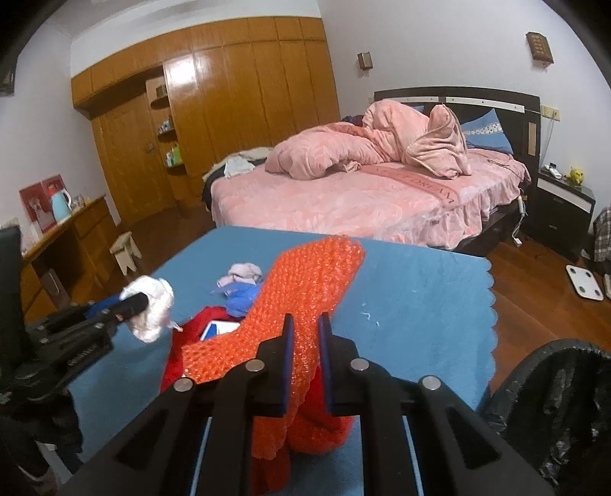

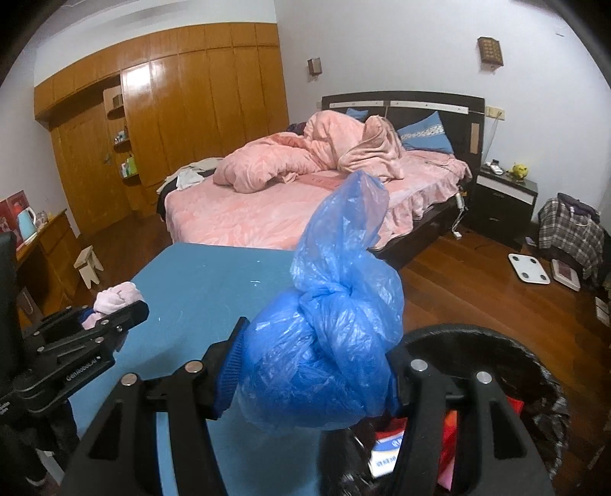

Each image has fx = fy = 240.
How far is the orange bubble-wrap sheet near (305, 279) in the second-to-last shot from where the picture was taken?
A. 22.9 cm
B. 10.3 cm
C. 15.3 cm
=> C
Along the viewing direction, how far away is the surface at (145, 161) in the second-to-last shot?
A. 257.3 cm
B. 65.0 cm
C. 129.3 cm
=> A
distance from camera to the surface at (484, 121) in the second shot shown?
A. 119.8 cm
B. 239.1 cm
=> A
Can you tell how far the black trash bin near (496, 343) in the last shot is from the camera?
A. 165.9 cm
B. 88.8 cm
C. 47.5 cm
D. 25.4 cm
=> D
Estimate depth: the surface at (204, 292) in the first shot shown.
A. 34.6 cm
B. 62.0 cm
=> A
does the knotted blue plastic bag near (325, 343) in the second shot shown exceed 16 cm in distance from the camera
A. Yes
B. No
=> B
